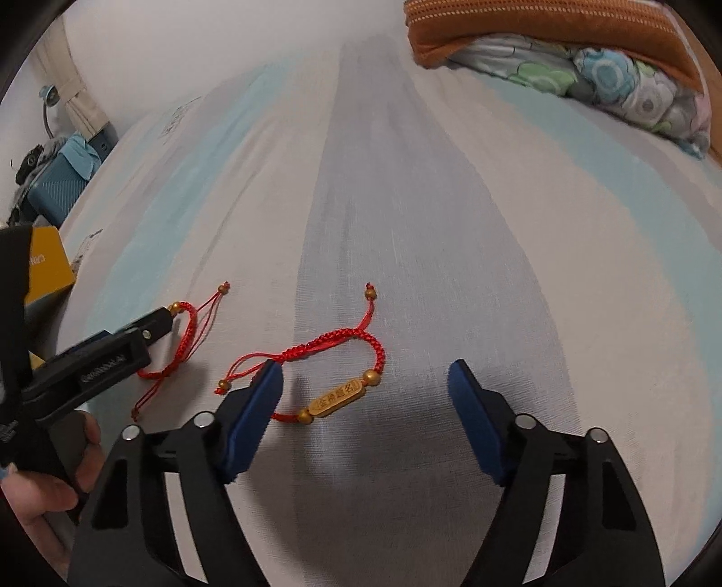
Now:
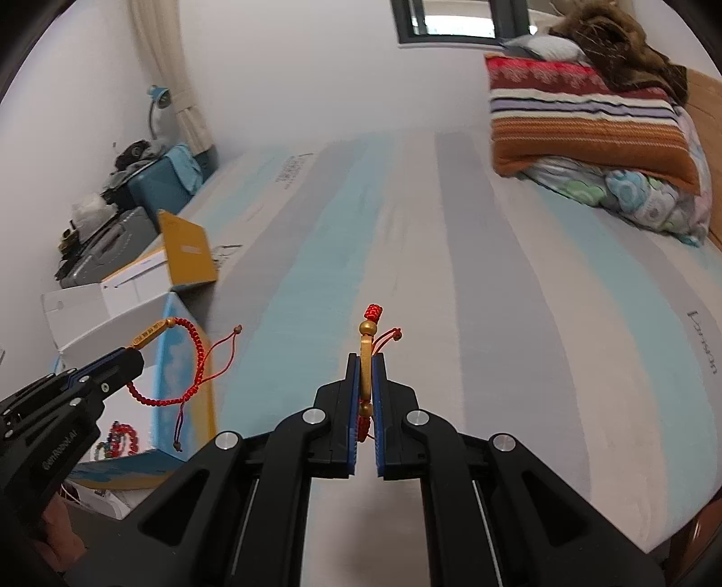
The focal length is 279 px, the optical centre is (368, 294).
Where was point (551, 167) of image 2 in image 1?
[493, 47]
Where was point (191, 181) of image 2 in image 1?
[88, 168]
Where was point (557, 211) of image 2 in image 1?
[510, 96]
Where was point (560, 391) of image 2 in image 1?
hidden
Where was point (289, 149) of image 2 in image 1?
[180, 101]
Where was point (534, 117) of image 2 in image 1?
out of view
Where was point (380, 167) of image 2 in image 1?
[267, 88]
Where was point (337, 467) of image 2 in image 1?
on the gripper
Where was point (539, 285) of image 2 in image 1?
[490, 192]
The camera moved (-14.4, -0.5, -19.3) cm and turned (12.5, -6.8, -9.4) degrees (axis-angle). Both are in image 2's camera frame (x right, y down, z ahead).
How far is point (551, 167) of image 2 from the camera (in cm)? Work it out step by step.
Match in image 1: (493, 47)
Lens distortion: too large to triangulate
Estimated depth ≈ 60.0 cm
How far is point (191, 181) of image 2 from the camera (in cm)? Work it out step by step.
Match in image 1: (88, 168)
Lens distortion: too large to triangulate
Estimated depth ≈ 102.4 cm
